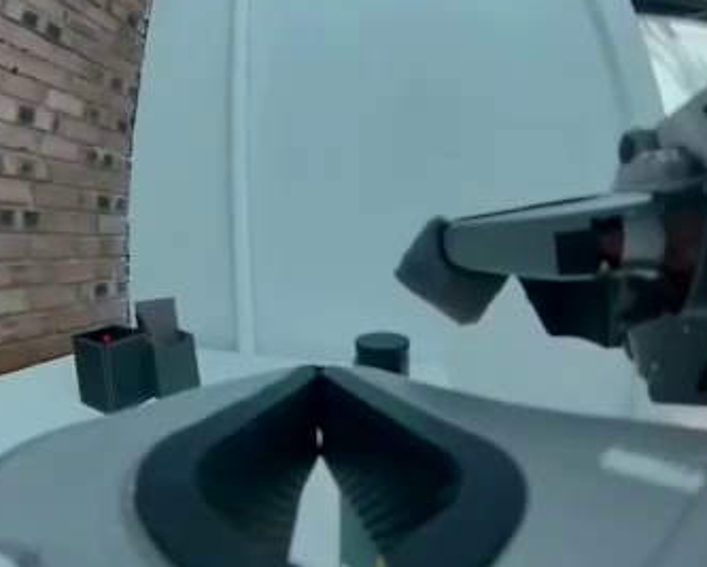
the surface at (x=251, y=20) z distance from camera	0.606 m
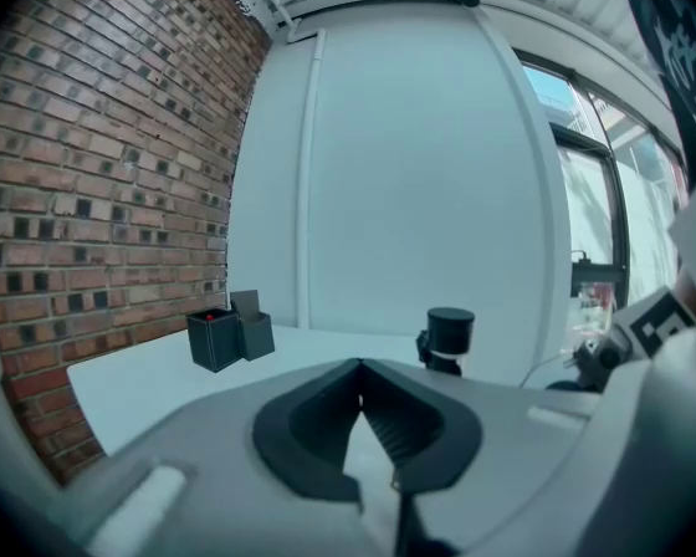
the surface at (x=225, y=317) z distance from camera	0.362 m
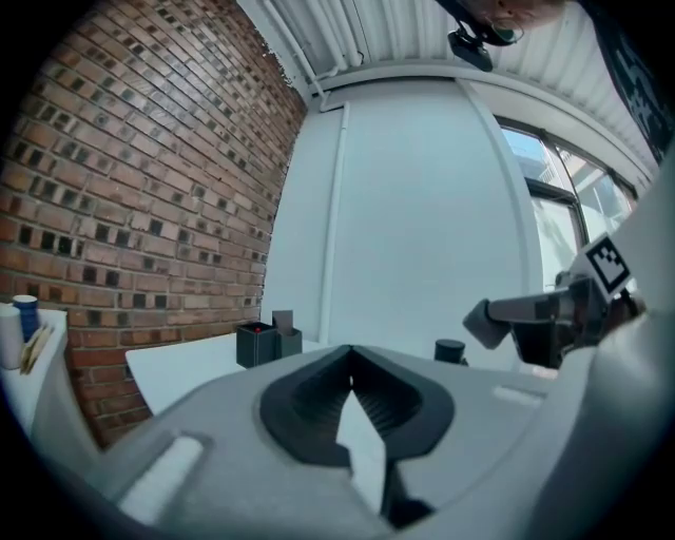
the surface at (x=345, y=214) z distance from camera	0.724 m
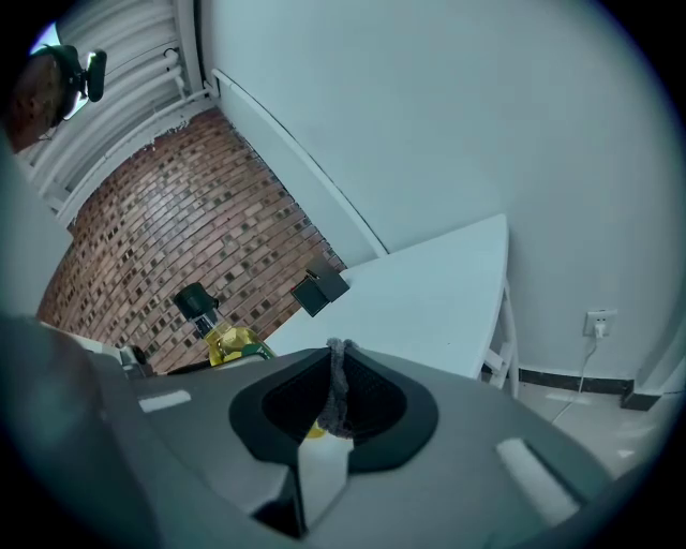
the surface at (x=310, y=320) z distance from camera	0.516 m
